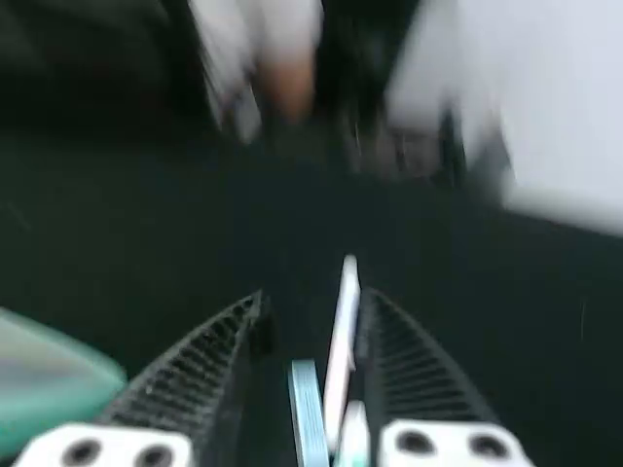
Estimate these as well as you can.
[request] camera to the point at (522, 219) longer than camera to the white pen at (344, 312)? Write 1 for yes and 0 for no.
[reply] 1
